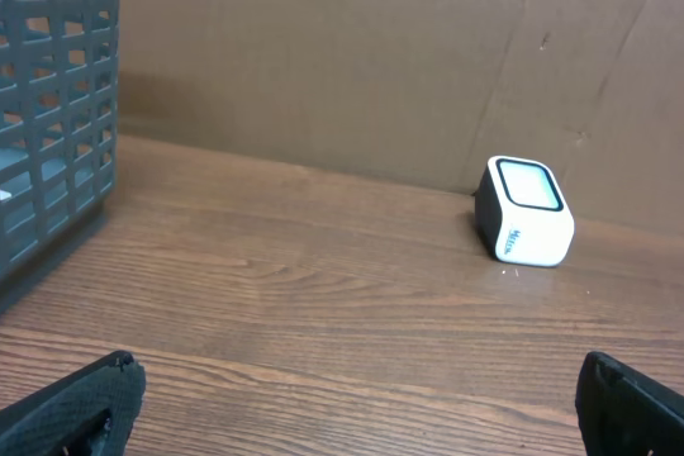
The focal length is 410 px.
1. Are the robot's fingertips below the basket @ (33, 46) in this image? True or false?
True
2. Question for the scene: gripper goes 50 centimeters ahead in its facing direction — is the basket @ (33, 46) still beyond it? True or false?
False
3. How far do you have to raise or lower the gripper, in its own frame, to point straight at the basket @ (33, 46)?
6.3 centimeters up
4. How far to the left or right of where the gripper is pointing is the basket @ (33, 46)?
20.3 centimeters to the left
